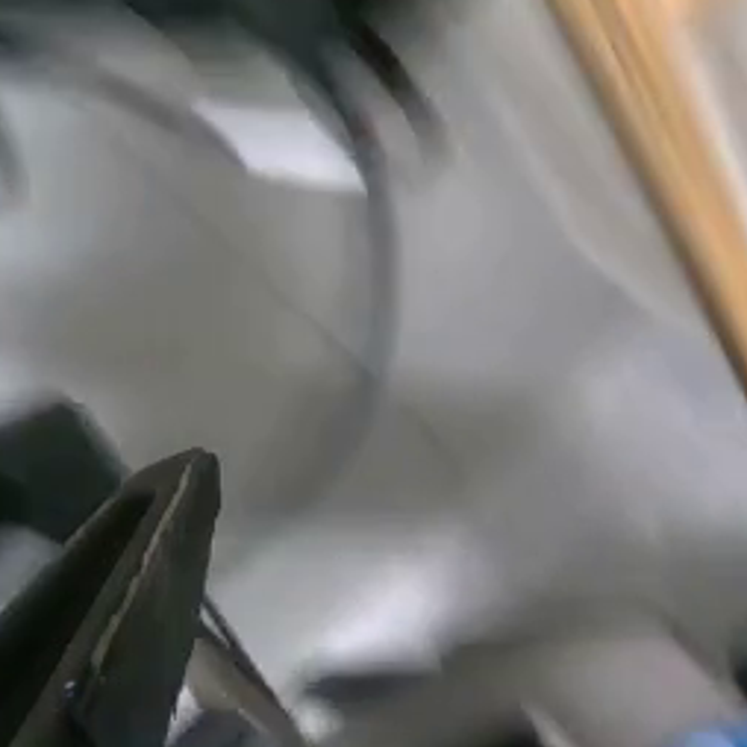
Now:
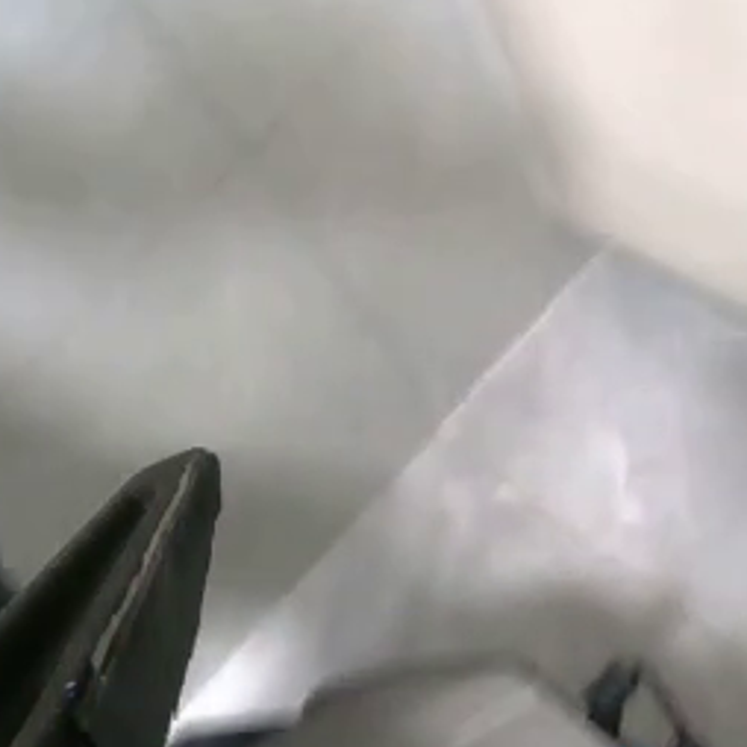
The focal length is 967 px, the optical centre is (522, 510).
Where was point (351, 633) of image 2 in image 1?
[527, 570]
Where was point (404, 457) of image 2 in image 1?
[576, 385]
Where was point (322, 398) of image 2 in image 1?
[477, 337]
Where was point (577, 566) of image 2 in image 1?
out of view
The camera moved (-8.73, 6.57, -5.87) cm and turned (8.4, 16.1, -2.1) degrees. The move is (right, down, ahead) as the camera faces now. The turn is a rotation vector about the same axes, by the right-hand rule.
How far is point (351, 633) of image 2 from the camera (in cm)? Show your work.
Same point in image 1: (527, 570)
Lens distortion: small
Corrected for the turn = (527, 570) rotated by (-8.4, -16.1, 2.1) degrees = (240, 716)
Parallax in x = 240 - 351 = -111 px
Pixels from centre = 240 - 522 = -282 px
Depth = (focal length · move right - pixels from centre · move ahead) / parallax = (967 · (-8.73) - (-282) · (-5.87)) / (-111) = (-8441.91 - 1655.34) / (-111) = -10097.25 / (-111) = 91.0 cm
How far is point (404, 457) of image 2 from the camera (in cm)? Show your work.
Same point in image 1: (576, 385)
Lens distortion: small
Corrected for the turn = (576, 385) rotated by (-8.4, -16.1, 2.1) degrees = (303, 524)
Parallax in x = 303 - 404 = -101 px
Pixels from centre = 303 - 522 = -219 px
Depth = (focal length · move right - pixels from centre · move ahead) / parallax = (967 · (-8.73) - (-219) · (-5.87)) / (-101) = (-8441.91 - 1285.53) / (-101) = -9727.44 / (-101) = 96.3 cm
